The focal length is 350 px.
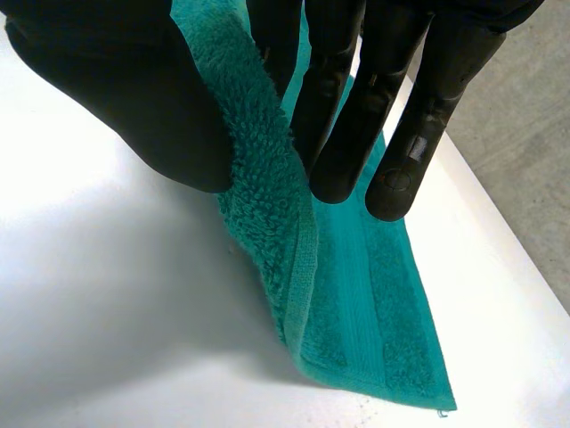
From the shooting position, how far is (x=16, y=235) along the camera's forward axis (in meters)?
0.144

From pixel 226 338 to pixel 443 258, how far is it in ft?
0.904

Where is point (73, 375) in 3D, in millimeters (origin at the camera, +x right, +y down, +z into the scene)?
(-79, 62, 131)

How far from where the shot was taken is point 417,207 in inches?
15.43

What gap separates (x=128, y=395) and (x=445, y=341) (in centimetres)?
24.6

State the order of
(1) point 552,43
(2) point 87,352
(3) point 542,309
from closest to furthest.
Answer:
(2) point 87,352 < (3) point 542,309 < (1) point 552,43

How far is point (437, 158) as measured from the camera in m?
0.563

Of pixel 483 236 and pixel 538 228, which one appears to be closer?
pixel 483 236

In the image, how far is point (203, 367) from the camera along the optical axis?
158 millimetres

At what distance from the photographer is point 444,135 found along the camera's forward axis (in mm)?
700

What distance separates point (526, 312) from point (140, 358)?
477 mm

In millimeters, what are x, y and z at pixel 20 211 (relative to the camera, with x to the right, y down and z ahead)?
(-113, 0, 150)

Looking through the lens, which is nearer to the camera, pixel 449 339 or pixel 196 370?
pixel 196 370

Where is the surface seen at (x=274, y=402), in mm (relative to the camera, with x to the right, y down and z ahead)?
(-3, 92, 168)

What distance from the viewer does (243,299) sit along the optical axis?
189mm

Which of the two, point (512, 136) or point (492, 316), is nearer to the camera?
point (492, 316)

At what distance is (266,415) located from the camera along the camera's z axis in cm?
16.2

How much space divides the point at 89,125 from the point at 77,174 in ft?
0.119

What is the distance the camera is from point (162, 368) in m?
0.148

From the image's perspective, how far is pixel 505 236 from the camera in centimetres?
57.8

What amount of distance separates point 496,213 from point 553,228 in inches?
3.45

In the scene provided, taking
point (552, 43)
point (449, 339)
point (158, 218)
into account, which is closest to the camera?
point (158, 218)

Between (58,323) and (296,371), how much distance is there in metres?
0.114
